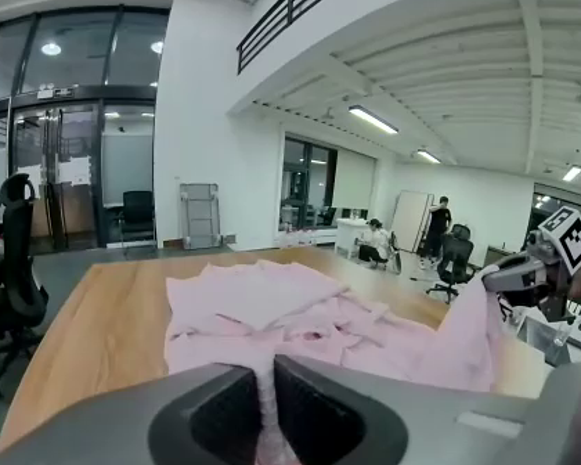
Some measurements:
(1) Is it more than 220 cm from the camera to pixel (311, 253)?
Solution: Nope.
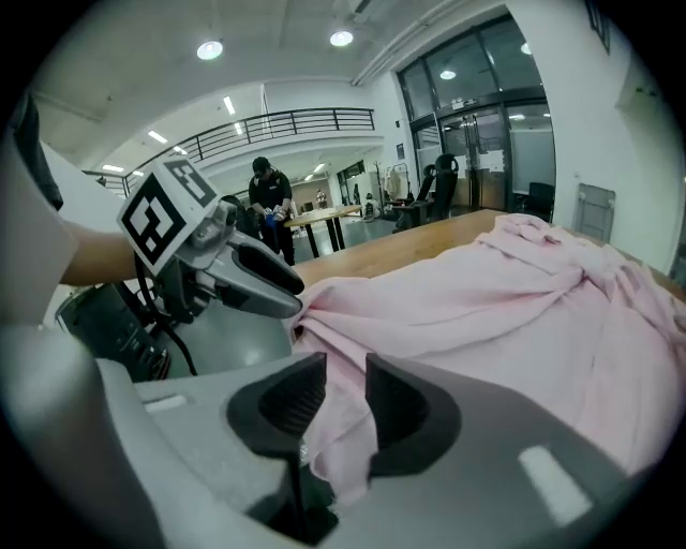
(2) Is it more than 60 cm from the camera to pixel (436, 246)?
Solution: Nope.
